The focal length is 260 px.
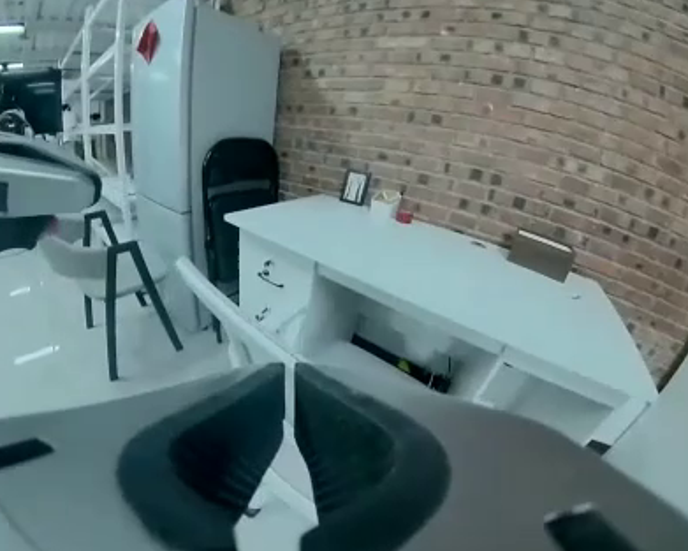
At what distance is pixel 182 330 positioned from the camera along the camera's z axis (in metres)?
1.207

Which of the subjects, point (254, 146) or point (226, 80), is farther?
point (254, 146)

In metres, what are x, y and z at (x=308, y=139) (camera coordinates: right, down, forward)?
(-0.152, -0.645, 1.154)

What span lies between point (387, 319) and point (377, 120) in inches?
32.88

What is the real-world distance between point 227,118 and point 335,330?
38.29 inches

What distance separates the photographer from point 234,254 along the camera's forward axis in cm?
110.9

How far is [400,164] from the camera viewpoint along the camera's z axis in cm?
101.7

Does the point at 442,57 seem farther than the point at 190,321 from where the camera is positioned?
No

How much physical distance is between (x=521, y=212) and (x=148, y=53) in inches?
60.32

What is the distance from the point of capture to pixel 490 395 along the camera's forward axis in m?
1.060

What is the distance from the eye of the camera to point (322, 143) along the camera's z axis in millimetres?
1130

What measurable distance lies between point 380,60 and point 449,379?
4.408 feet

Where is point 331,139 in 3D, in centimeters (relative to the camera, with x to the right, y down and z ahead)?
(-4.0, -60.9, 110.4)

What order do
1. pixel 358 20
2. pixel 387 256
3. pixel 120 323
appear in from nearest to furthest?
pixel 387 256 → pixel 358 20 → pixel 120 323

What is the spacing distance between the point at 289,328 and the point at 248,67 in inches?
41.80

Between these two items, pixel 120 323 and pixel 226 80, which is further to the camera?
pixel 120 323

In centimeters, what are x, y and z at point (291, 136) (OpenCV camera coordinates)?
(-24.7, -69.5, 119.1)

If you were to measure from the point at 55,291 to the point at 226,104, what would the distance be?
1.631m

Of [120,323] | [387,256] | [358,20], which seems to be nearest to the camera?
[387,256]

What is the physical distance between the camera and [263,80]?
946 mm

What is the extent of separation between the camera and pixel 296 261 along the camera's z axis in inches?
29.52

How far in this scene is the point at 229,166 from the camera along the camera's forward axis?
3.120 feet

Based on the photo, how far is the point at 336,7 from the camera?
0.821m
